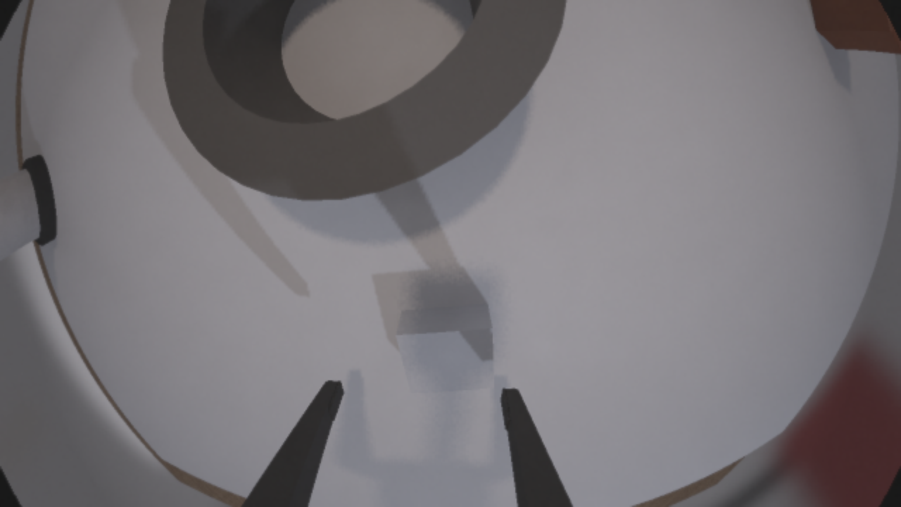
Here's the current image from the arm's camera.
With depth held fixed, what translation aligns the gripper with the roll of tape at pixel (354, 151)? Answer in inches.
left 0.4 inches, then up 3.7 inches

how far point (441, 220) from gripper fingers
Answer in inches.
2.8 inches

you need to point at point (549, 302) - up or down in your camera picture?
up

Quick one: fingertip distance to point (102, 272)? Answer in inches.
10.6 inches

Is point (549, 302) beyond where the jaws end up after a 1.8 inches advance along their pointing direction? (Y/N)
N

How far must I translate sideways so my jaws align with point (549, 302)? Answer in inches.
right 2.3 inches

